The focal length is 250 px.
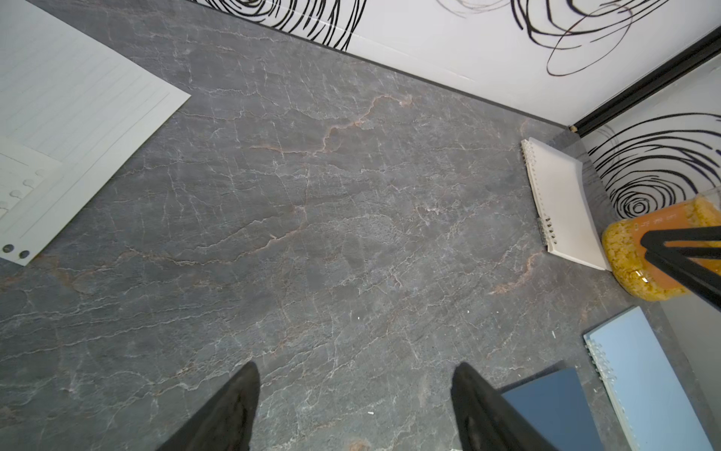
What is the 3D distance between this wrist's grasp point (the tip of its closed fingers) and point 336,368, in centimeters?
13.5

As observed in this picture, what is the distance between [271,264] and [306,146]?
13.1 centimetres

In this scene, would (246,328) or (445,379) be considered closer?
(246,328)

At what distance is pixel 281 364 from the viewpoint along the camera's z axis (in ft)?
0.654

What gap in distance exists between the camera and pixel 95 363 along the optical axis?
16.0 centimetres

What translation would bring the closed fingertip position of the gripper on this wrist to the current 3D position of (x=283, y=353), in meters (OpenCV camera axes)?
(-0.060, 0.044, 0.107)

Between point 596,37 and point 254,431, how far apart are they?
0.709 metres

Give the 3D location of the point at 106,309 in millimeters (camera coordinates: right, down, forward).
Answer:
(-170, 52, 171)

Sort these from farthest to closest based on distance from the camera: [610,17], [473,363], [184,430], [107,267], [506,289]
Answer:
[610,17] → [506,289] → [473,363] → [107,267] → [184,430]

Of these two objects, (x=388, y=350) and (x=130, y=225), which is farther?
(x=388, y=350)

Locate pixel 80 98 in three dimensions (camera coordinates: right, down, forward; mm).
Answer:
(-229, -101, 208)

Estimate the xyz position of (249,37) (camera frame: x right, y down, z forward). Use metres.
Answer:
(-0.131, -0.216, 0.305)

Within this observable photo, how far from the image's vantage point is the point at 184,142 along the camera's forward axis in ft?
0.756

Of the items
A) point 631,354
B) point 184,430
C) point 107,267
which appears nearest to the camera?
point 184,430

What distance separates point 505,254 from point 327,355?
27.6 centimetres

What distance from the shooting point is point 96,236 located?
18.2 cm

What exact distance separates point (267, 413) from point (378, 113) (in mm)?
332

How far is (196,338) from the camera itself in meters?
0.184

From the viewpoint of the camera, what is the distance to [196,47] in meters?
0.271

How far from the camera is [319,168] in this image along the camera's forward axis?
0.910 ft

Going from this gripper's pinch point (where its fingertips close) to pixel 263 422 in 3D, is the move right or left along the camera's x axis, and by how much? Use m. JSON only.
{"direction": "left", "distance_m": 0.069}

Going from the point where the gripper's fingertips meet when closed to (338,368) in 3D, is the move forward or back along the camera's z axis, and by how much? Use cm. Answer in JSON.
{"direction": "forward", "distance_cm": 11.9}

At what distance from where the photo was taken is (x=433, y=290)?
0.280 metres

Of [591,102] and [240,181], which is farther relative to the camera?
[591,102]

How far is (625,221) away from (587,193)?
0.082m

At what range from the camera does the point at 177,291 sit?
189 millimetres

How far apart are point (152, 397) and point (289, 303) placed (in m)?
0.102
